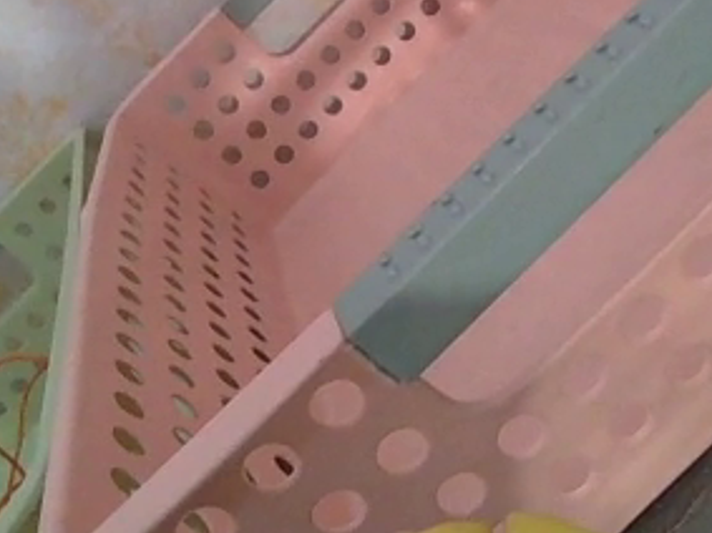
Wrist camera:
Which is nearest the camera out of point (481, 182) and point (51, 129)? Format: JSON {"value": "point (481, 182)"}
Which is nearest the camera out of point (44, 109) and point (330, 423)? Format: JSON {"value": "point (330, 423)"}
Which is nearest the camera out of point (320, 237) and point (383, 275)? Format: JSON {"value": "point (383, 275)"}
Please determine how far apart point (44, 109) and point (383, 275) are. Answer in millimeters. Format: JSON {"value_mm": 344}
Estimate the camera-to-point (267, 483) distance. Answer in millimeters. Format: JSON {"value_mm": 158}
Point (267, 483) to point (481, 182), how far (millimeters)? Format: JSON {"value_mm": 58}
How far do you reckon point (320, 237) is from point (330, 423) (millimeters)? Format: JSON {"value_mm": 234}
